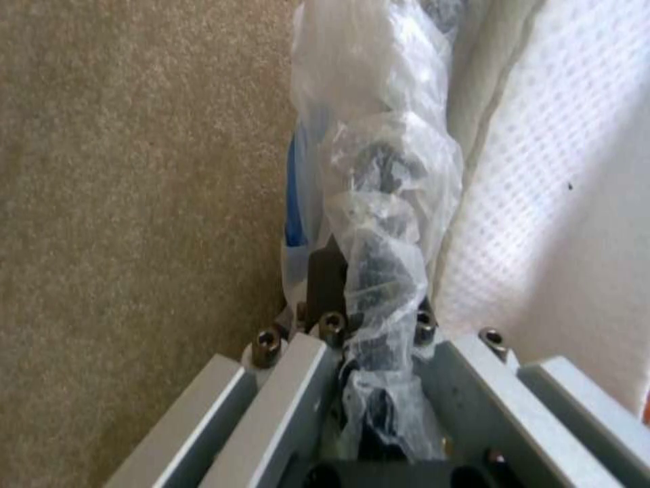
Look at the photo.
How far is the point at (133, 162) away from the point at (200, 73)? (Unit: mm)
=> 95 mm
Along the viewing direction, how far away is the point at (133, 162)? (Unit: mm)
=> 316 mm
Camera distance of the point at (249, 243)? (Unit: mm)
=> 330 mm
